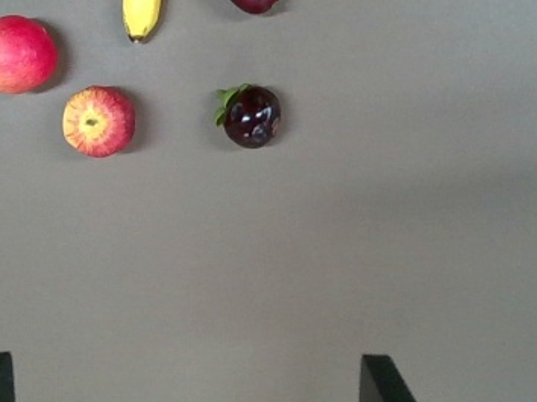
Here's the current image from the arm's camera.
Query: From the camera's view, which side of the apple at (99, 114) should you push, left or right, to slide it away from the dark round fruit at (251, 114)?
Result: right
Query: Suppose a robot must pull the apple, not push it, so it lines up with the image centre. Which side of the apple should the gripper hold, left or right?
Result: right
